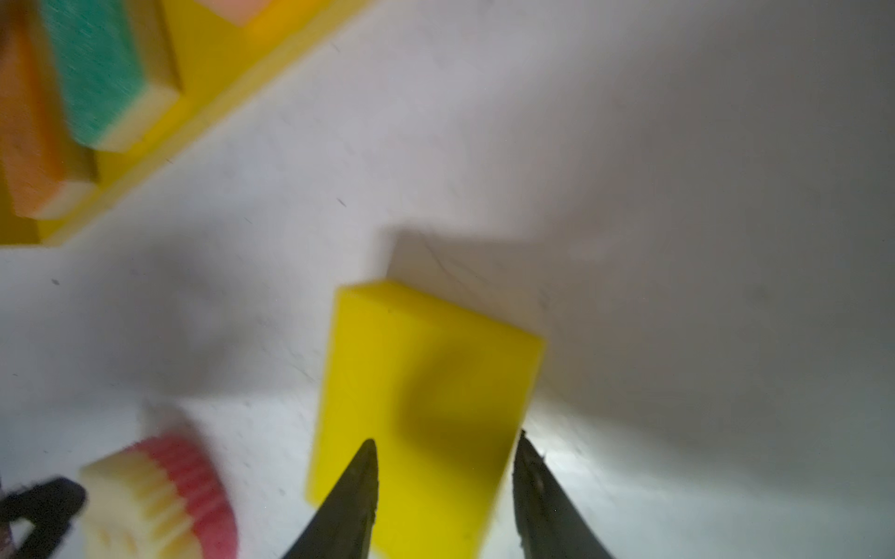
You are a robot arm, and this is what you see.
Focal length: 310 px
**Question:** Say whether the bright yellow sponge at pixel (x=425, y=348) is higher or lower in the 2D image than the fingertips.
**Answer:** In the 2D image, the bright yellow sponge at pixel (x=425, y=348) appears higher than the fingertips.

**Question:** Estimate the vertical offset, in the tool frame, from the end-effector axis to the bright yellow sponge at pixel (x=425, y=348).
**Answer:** You'd move 0.025 m up.

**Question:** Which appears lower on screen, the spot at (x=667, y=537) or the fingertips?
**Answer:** The spot at (x=667, y=537) is lower in the shot.

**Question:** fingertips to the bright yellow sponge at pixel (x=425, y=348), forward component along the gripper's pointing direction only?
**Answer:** Around 0.015 m forward.

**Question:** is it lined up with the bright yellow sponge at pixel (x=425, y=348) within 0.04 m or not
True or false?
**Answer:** true

